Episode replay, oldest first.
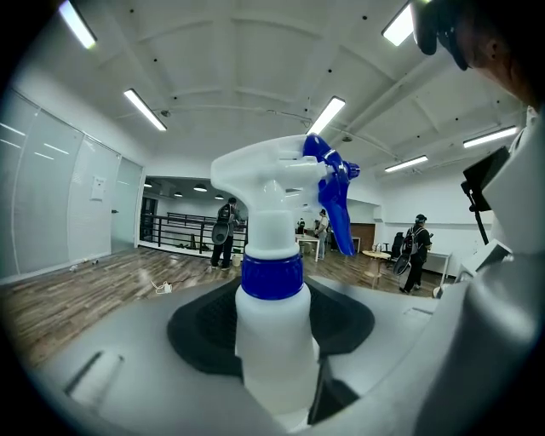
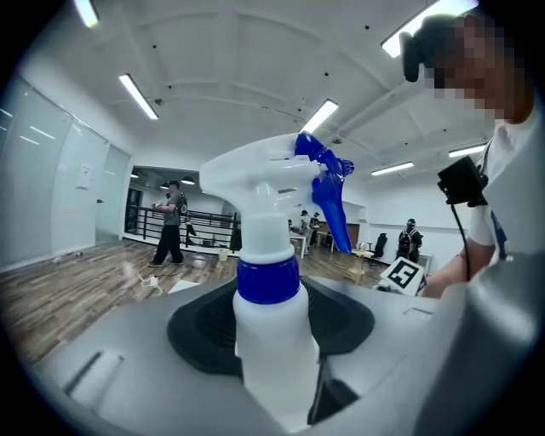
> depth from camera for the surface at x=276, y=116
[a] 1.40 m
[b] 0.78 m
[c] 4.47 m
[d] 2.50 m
d
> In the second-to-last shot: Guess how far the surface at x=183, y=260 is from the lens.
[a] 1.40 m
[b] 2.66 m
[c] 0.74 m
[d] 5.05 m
b
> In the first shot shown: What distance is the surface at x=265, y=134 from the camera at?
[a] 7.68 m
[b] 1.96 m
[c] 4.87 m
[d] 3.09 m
d
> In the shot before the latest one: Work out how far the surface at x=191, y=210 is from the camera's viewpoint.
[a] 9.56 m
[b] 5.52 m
b
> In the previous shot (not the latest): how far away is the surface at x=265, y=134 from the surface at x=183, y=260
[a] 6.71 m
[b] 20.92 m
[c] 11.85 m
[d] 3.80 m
d
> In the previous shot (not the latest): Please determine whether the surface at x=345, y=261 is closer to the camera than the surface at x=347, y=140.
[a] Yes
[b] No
b
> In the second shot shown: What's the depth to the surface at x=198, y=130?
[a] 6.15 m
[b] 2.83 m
b
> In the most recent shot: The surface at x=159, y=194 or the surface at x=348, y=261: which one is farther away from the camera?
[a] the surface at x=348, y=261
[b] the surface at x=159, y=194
b
